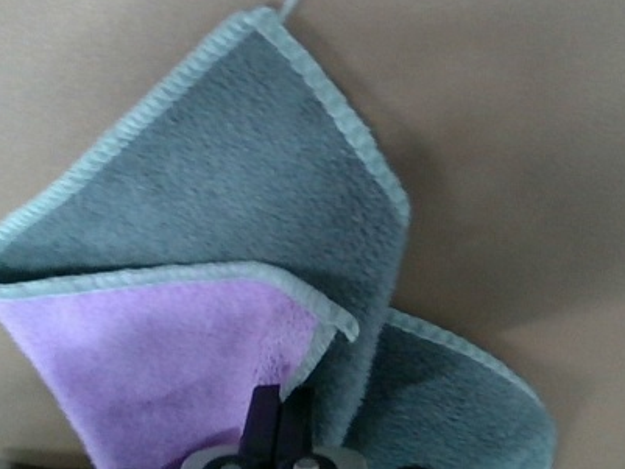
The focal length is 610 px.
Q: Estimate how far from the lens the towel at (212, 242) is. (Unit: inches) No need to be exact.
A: roughly 7 inches
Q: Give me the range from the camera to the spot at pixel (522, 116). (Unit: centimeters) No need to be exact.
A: roughly 15 centimeters
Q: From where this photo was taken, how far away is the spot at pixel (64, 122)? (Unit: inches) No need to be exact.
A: roughly 6 inches
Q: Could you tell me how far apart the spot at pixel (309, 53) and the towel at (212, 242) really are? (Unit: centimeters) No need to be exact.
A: roughly 6 centimeters
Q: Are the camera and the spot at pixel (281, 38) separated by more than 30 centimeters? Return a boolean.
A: false
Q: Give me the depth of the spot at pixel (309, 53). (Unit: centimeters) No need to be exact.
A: roughly 14 centimeters
